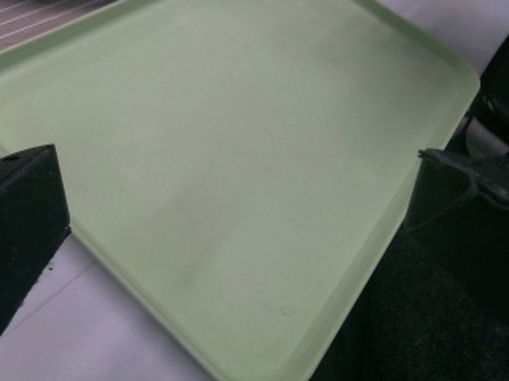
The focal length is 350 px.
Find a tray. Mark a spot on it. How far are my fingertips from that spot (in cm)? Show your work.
Where the fingertips would meet: pixel (228, 175), depth ≈ 10.8 cm
Tray: pixel (237, 116), depth ≈ 25.5 cm
Ahead = object depth - fingertip depth = 25.5 - 10.8 = 14.7 cm
Right of the fingertips ≈ 1.3 cm
Down from the fingertips ≈ -5.0 cm
Distance = √(ahead² + right² + down²) = √(14.7² + 1.3² + (-5.0)²) = 15.6 cm
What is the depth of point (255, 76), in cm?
28.0
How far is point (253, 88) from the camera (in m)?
0.274
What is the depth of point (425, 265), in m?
0.243
